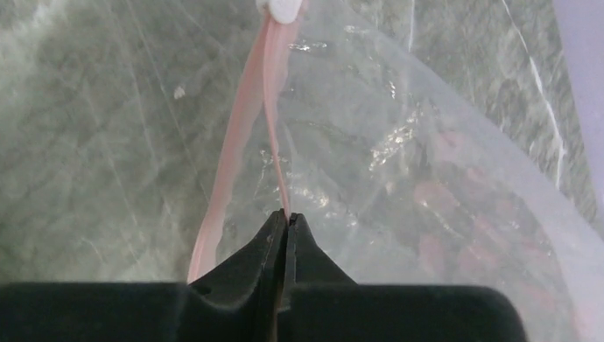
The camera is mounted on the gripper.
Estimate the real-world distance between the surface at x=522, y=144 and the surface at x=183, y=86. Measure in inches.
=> 10.1 inches
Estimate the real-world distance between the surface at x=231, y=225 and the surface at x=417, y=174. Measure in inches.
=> 4.9 inches
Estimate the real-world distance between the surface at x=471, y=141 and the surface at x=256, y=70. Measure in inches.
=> 6.5 inches
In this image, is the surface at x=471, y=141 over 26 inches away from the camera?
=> no
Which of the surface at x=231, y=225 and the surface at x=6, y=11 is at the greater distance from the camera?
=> the surface at x=231, y=225
